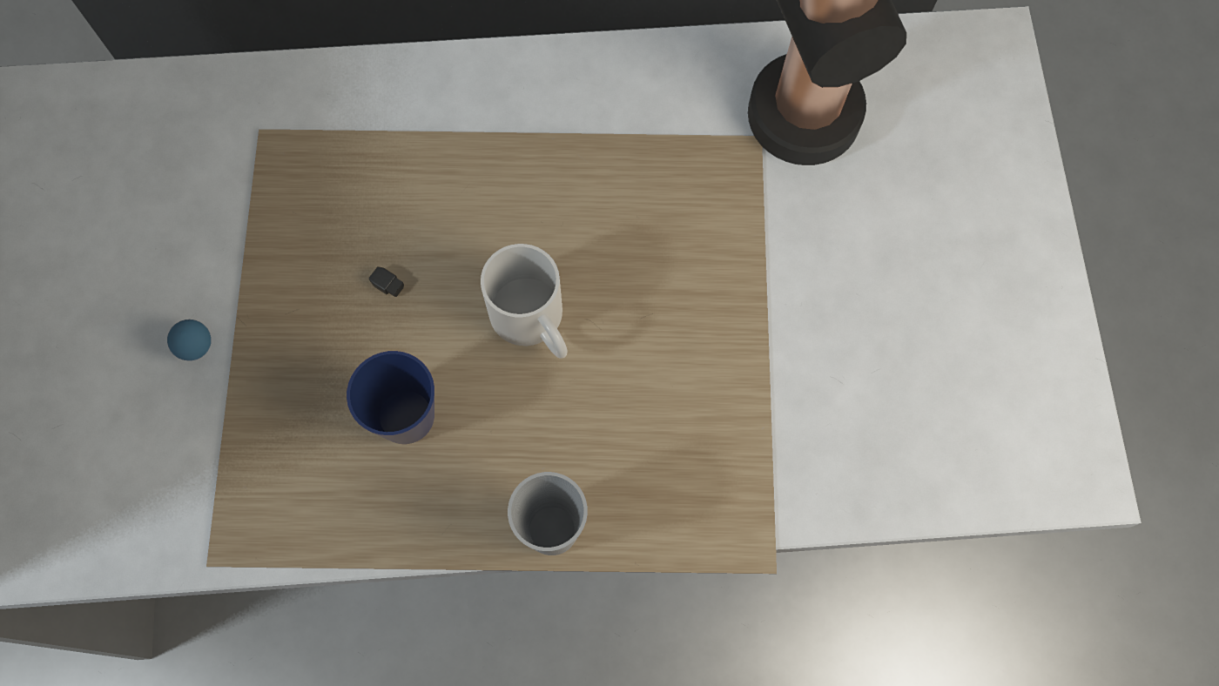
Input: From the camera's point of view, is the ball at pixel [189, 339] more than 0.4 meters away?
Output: Yes
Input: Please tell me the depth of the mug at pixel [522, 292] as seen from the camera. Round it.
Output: 1.13 meters
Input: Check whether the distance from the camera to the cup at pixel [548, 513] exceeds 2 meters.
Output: No
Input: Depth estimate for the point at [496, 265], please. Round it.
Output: 1.08 meters
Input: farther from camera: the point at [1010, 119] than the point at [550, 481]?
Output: Yes
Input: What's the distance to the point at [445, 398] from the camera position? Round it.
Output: 1.10 meters
